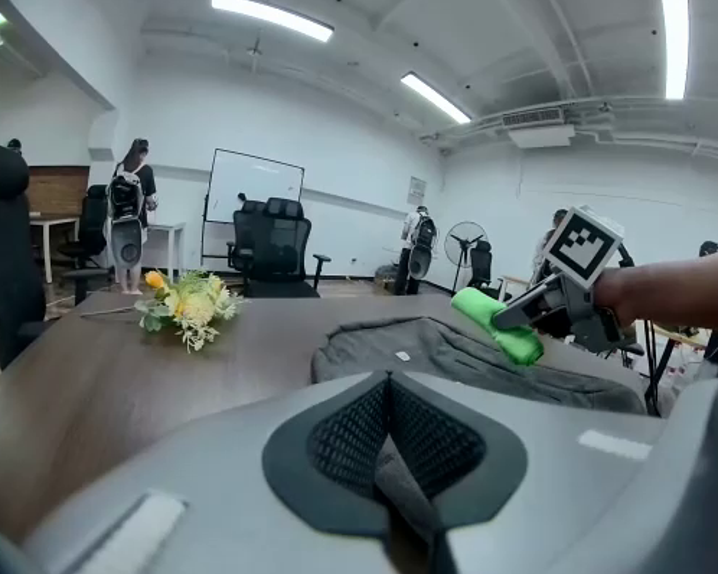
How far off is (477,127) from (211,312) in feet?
13.228

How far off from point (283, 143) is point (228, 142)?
2.487 feet

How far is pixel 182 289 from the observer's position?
13.92 inches

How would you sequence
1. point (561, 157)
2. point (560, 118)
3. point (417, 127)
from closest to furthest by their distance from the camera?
point (560, 118), point (561, 157), point (417, 127)

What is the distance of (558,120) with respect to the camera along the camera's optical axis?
1.537 metres

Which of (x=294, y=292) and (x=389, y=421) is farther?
(x=294, y=292)

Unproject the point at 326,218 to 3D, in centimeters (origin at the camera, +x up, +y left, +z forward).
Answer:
(110.3, 53.9, 341.1)

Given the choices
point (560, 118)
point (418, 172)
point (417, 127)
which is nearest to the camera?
point (560, 118)

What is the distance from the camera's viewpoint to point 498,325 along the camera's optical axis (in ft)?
0.874

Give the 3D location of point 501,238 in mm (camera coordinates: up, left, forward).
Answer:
(795, -2395, 3150)

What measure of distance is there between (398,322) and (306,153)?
330.0 centimetres

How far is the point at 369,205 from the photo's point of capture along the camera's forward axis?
365.5 centimetres

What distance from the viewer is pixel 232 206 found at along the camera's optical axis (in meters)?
2.465

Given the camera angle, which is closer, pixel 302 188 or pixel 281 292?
pixel 281 292

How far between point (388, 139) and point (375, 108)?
608 millimetres

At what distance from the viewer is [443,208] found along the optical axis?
4.193 metres

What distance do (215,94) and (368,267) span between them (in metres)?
3.689

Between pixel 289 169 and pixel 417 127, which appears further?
pixel 417 127

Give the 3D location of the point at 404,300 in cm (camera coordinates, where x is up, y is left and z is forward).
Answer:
(-5.0, -16.1, 76.2)

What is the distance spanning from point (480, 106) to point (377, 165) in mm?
2028

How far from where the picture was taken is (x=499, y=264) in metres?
3.197

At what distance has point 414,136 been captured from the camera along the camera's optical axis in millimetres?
3569

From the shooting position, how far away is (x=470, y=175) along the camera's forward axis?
3.574 metres
